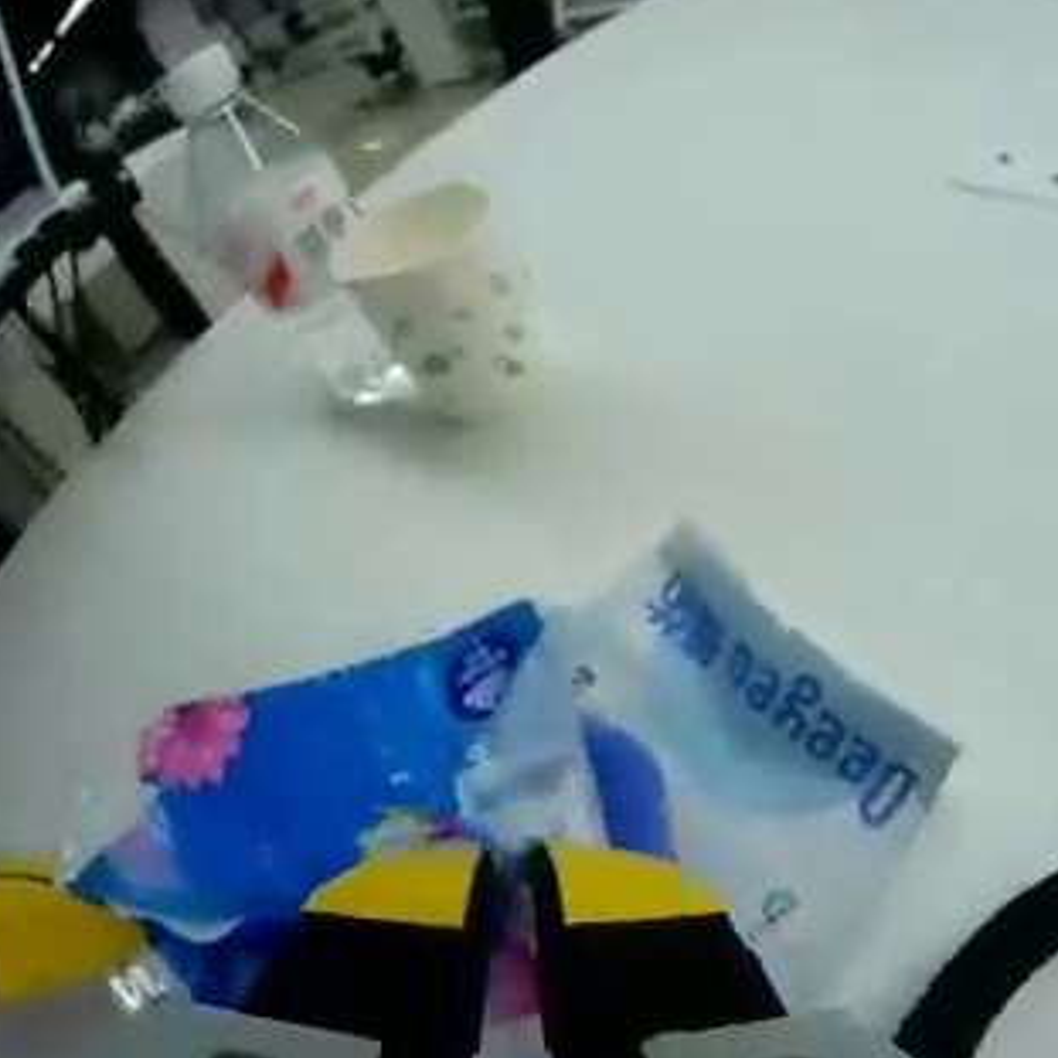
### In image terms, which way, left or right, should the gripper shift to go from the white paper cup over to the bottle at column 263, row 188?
Left

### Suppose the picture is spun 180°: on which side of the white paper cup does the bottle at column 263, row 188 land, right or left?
Right

